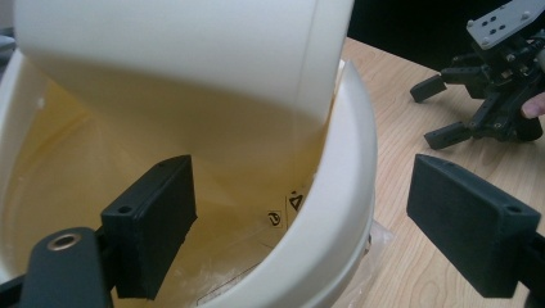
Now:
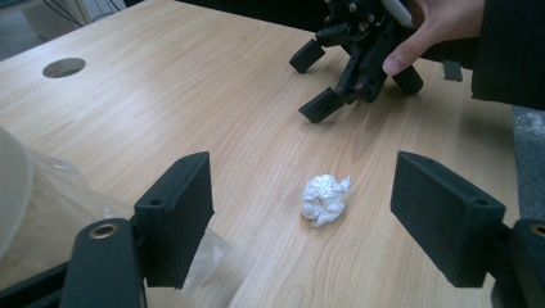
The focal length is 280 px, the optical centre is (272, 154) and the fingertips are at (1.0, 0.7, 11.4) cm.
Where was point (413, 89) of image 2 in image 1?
[531, 136]
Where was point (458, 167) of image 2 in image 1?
out of view
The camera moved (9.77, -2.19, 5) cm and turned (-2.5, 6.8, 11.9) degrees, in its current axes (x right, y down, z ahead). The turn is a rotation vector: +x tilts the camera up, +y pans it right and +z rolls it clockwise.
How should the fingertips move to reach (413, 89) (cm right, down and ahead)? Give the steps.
In image 1: (531, 136)
Lens distortion: small
With the camera's turn undone = (531, 136) rotated by (2.5, -6.8, -11.9) degrees = (468, 81)
Parallax in x = 468 - 413 = 55 px
Pixels from centre = 468 - 272 = 196 px
Depth = (focal length * move right - pixels from centre * move ahead) / parallax = (280 * 9.77 - 196 * 5) / 55 = (2735.6 - 980) / 55 = 1755.6 / 55 = 31.9 cm
Right of the camera = (x - centre x) * depth / focal length = (413 - 272) * 31.9 / 280 = 16.1 cm
Down from the camera = (y - centre y) * depth / focal length = (89 - 154) * 31.9 / 280 = -7.4 cm
From the fingertips = (right, down, depth) - fingertips = (16.1, -7.4, 31.9) - (1.0, 0.7, 11.4) = (15.1, -8.1, 20.5) cm
Would closing now pinch that exact spot? no
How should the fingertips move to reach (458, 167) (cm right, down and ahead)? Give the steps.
In image 1: out of view, so can't triangulate
Estimated depth ≈ 25.2 cm
Right of the camera ≈ 16.9 cm
Down from the camera ≈ 1.2 cm
From the fingertips = (right, down, depth) - fingertips = (16.9, 1.2, 25.2) - (1.0, 0.7, 11.4) = (15.9, 0.5, 13.8) cm
Would closing now pinch that exact spot? no
